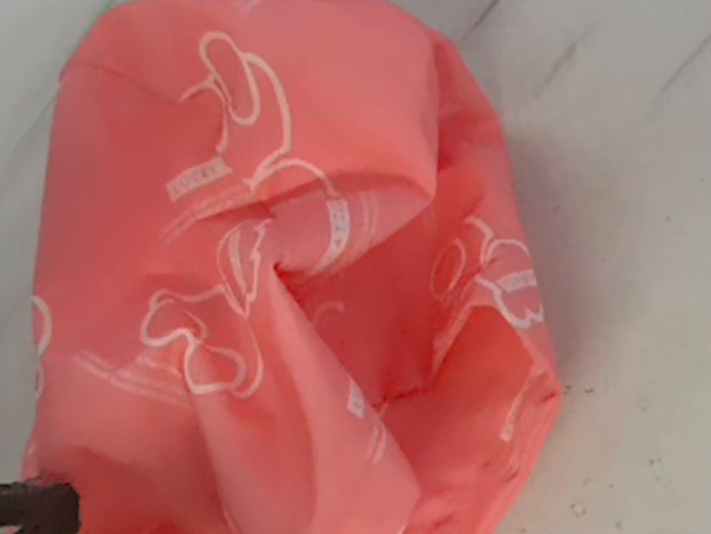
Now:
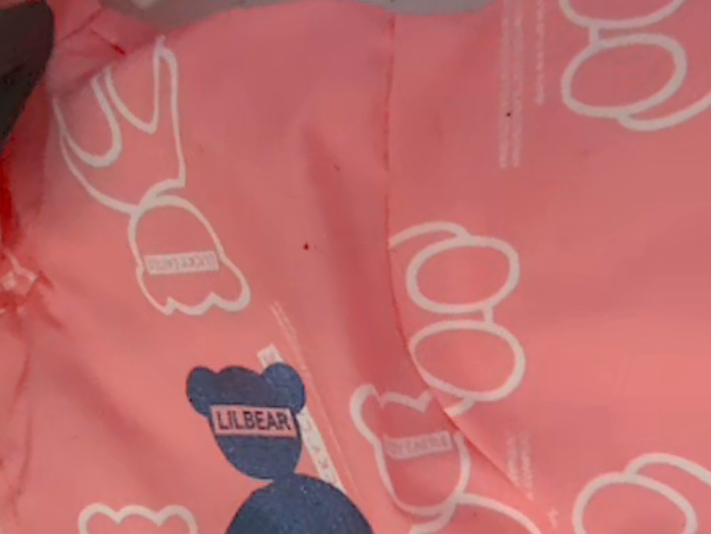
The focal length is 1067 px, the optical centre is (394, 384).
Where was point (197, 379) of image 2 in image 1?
out of view
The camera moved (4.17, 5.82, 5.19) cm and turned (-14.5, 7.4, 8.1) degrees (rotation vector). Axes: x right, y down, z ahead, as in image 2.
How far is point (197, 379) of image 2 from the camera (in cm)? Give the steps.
Same point in image 1: out of view, so can't triangulate
Depth ≈ 25.5 cm
